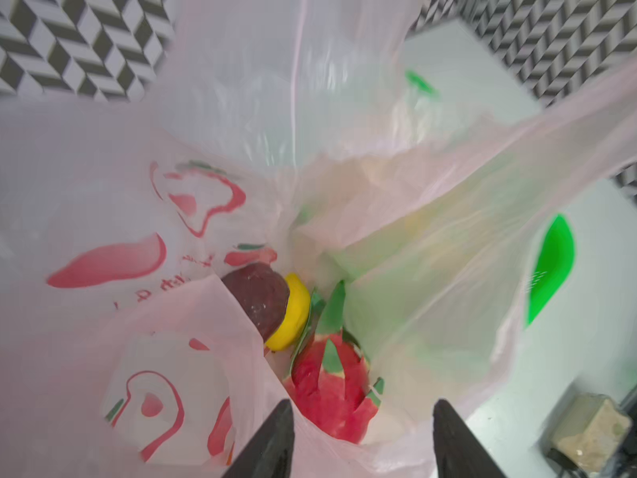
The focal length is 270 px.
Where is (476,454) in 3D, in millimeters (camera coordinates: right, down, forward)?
(39, 51, 59)

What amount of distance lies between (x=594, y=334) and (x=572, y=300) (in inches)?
2.08

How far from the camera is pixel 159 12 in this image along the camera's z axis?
41.8cm

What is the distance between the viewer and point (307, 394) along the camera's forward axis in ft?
0.841

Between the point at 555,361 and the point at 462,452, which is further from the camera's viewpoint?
the point at 555,361

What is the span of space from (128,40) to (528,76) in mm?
729

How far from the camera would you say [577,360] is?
0.332 metres

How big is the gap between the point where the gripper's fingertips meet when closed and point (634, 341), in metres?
0.541

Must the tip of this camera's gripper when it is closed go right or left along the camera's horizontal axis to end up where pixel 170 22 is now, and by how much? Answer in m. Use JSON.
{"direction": "left", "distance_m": 0.210}

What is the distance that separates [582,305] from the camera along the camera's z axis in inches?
14.26

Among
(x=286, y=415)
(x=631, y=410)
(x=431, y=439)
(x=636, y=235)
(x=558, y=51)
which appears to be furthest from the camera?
(x=558, y=51)

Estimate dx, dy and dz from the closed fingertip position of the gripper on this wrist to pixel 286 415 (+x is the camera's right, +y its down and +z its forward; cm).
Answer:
(-2.3, -0.8, -0.8)

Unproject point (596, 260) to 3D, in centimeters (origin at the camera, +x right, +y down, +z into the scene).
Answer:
(47.2, 3.0, 39.1)

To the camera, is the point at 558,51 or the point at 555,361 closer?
the point at 555,361

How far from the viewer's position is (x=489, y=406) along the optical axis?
31.8 cm

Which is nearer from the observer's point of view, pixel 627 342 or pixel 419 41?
pixel 627 342

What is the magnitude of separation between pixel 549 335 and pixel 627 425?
12.4cm

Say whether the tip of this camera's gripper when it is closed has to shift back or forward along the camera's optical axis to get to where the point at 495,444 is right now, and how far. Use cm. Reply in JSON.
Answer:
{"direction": "forward", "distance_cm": 21.1}

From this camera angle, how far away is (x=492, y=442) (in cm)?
30.0

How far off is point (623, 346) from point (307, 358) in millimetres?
477

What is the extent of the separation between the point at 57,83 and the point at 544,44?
81.8cm

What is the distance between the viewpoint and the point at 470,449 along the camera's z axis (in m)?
0.061

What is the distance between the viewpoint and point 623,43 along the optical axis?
40.8cm

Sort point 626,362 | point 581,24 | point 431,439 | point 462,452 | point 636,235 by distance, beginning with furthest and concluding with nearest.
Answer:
1. point 581,24
2. point 636,235
3. point 626,362
4. point 431,439
5. point 462,452

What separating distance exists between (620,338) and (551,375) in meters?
0.139

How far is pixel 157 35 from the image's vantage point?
0.434 m

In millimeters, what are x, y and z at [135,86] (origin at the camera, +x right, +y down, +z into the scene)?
(-268, -210, 468)
